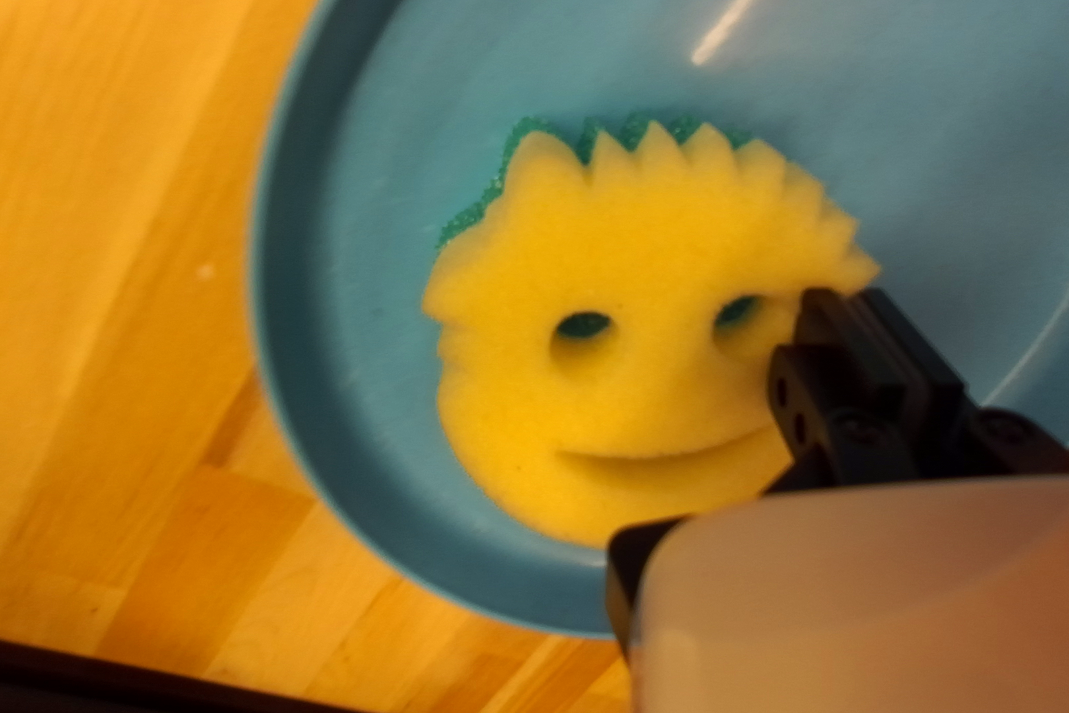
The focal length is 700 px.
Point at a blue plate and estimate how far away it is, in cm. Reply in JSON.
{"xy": [380, 395], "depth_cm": 19.2}
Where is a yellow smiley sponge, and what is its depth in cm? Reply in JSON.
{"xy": [617, 251], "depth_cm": 14.1}
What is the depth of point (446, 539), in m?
0.215
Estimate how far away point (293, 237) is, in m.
0.158
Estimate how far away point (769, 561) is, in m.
0.071
